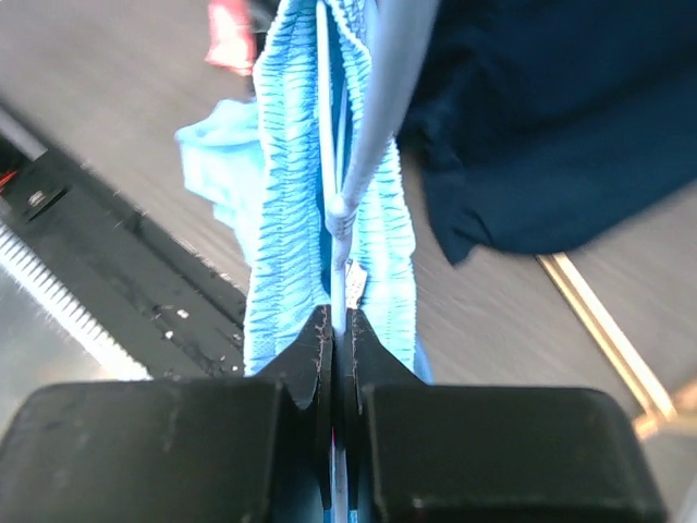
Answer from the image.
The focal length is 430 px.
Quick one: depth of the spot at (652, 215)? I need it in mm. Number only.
518
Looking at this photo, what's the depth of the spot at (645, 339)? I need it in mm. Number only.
476
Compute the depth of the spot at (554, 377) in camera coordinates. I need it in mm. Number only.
466
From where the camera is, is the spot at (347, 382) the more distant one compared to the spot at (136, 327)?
no
